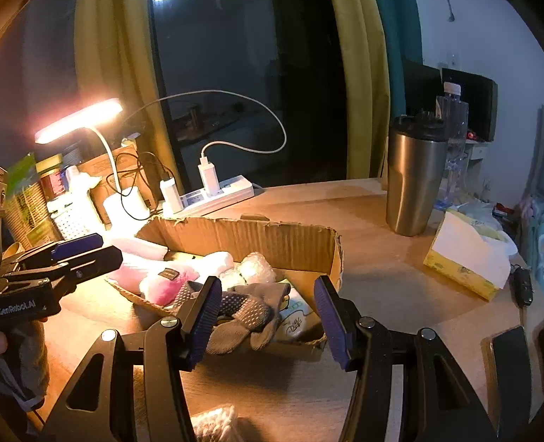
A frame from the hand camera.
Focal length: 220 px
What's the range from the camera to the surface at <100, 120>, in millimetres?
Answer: 228 mm
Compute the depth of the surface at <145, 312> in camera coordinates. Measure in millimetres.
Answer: 235 mm
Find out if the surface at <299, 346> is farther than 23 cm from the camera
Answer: no
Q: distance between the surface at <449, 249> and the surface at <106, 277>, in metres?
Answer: 0.409 m
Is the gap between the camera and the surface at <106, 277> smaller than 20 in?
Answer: yes
